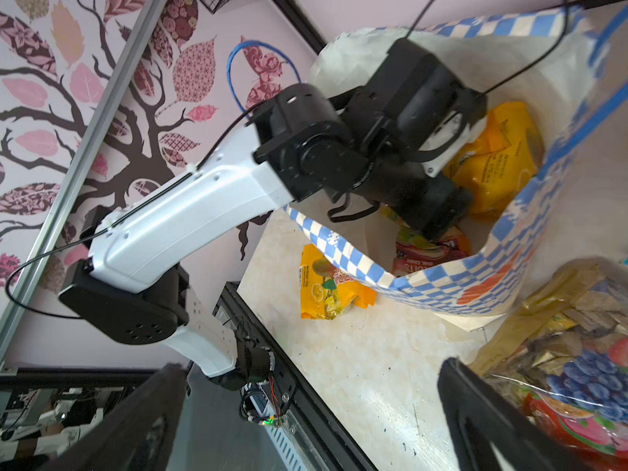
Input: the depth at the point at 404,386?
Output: 40.3 cm
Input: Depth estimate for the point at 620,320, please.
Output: 24.4 cm
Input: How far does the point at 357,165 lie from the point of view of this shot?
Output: 22.5 cm
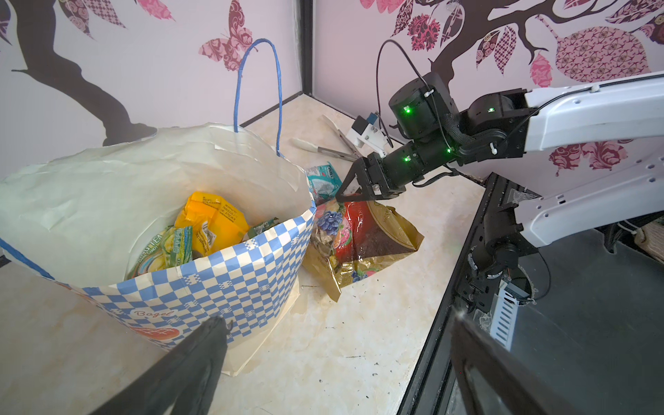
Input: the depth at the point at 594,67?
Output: 48.3 cm
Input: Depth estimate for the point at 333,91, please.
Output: 91.3 cm
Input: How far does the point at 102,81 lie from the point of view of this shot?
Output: 47.3 cm
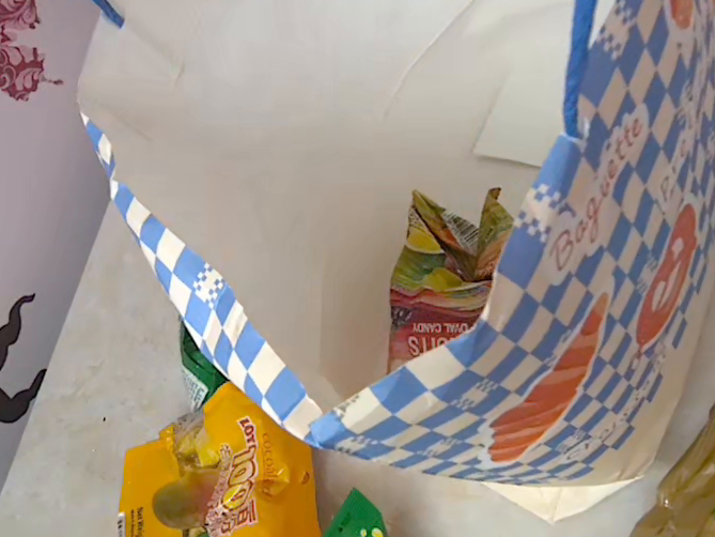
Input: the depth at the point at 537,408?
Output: 24.2 cm
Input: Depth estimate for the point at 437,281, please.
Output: 44.7 cm
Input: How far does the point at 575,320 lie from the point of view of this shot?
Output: 22.2 cm
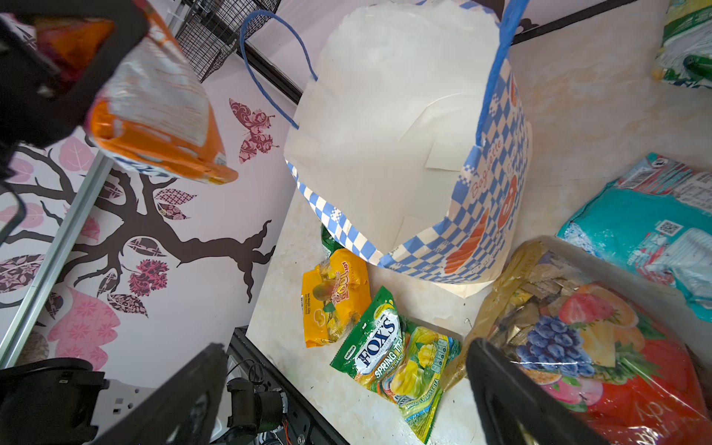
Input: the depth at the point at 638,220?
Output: 25.3 cm
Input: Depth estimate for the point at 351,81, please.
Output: 38.6 cm
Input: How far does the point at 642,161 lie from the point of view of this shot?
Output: 29.0 cm
